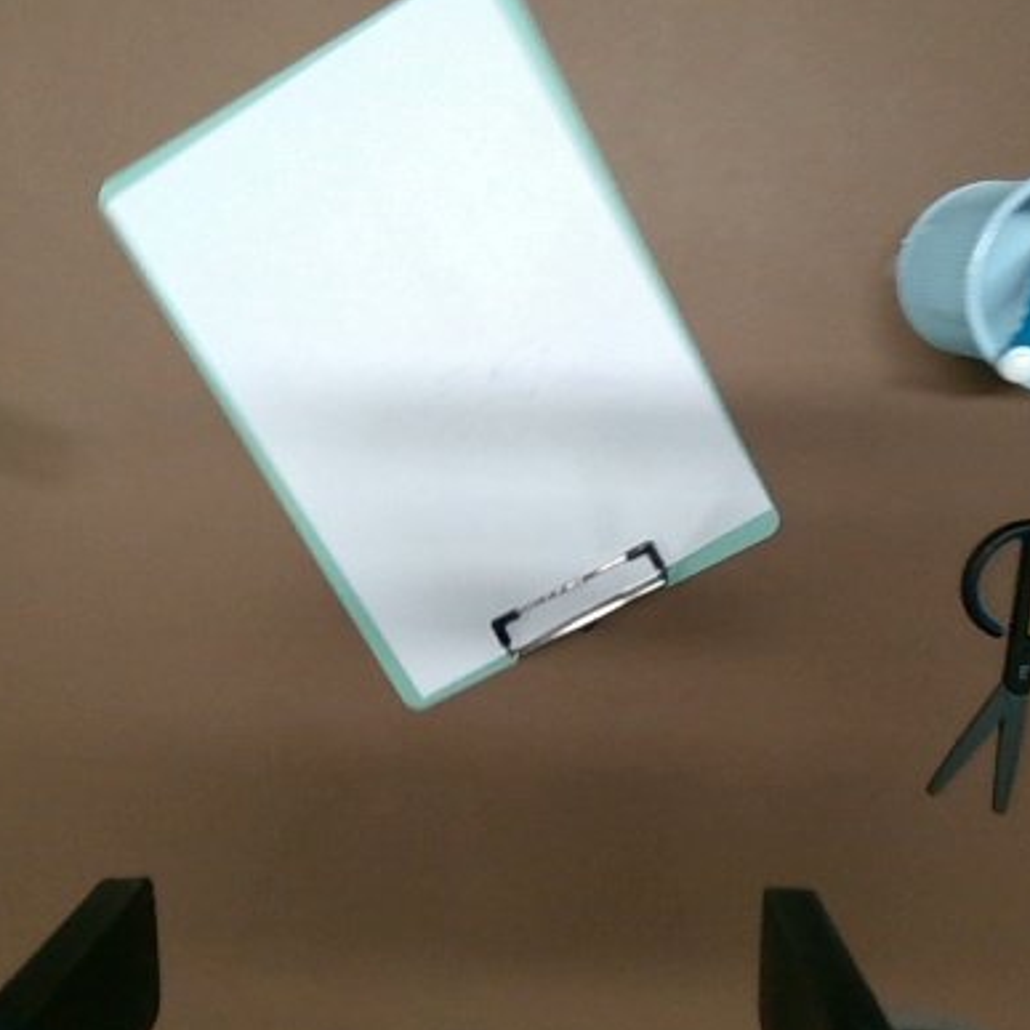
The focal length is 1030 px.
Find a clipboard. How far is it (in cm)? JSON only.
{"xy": [389, 251], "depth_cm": 49.9}
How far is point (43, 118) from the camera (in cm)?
49.1
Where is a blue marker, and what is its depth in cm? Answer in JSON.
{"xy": [1023, 360], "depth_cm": 38.7}
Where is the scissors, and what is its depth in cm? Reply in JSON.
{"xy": [1028, 653], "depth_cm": 53.4}
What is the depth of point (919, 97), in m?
0.472
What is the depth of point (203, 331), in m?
0.514
